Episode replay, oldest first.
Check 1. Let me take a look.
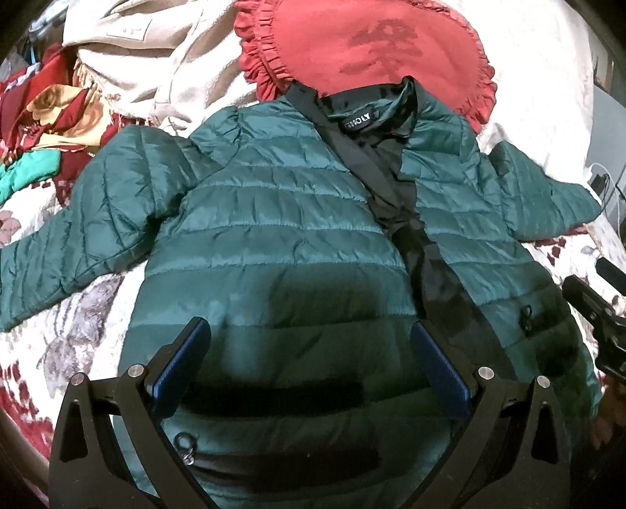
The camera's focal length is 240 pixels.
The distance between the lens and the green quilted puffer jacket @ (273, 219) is 8.1 inches.
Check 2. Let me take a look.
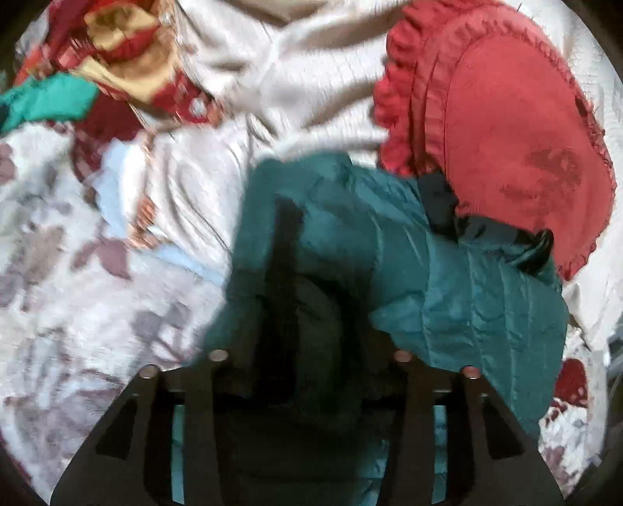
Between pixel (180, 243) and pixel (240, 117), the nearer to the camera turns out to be pixel (180, 243).
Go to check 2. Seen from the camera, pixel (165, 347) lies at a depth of 5.2 inches.
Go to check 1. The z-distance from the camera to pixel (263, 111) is 11.2 inches.
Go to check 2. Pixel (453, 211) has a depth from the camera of 7.8 inches.
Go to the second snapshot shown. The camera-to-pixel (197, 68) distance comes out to 9.2 inches.
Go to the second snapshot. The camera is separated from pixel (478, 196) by 7.3 inches.
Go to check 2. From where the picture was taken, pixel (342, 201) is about 7.0 inches away.
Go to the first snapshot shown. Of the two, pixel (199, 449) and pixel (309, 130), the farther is pixel (309, 130).
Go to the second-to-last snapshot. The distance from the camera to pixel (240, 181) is 8.9 inches.
